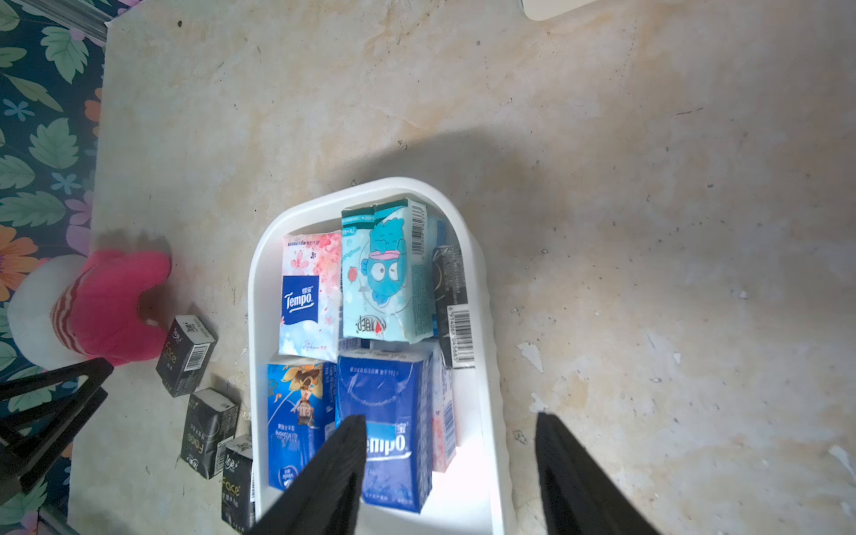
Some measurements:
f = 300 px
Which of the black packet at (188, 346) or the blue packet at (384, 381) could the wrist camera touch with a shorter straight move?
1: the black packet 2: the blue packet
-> 2
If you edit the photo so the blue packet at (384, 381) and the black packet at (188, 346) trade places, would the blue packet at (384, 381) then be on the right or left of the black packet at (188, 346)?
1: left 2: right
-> 1
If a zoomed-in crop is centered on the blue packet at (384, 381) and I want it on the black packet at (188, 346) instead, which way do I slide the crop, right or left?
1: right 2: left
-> 2
